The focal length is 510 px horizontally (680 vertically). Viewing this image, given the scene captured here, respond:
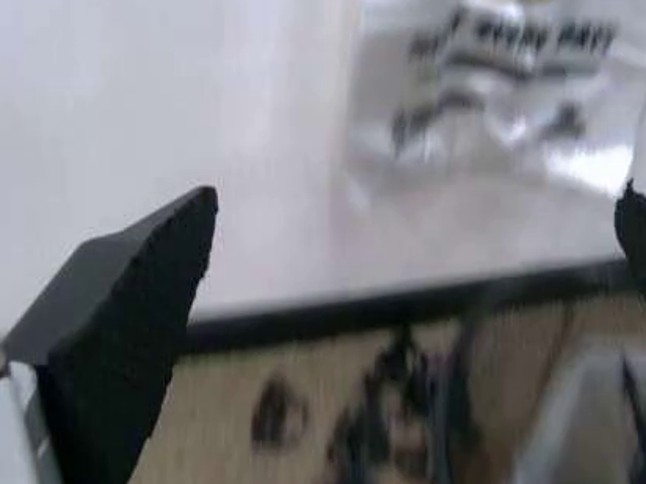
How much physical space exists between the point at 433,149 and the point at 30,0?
1.125ft

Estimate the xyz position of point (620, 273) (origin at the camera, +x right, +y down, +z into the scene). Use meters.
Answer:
(0.426, 0.034, 0.692)

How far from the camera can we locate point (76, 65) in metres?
0.406

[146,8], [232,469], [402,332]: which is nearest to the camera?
[146,8]

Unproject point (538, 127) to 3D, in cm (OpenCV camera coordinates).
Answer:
(21.5, -8.5, 48.4)

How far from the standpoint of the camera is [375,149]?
0.444 metres

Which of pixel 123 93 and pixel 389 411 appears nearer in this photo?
pixel 123 93

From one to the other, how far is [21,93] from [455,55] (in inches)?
14.11

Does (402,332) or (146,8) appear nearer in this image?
(146,8)

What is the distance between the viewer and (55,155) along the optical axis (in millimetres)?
440

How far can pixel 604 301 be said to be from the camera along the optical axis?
2.277 ft

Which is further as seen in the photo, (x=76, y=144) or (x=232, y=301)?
(x=232, y=301)

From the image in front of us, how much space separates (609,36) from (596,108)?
0.056m

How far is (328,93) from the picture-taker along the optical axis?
1.503ft

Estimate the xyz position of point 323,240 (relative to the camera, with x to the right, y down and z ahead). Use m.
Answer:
(0.003, -0.002, 0.545)

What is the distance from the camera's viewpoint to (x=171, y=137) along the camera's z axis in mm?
452

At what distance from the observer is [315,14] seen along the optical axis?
419mm

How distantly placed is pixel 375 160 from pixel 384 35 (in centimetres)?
9.2

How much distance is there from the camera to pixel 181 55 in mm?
417

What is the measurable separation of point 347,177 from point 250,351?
0.751 feet

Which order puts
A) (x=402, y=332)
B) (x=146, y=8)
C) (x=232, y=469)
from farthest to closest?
(x=402, y=332) > (x=232, y=469) > (x=146, y=8)

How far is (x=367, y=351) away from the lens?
2.017ft

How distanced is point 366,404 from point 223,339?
167 millimetres
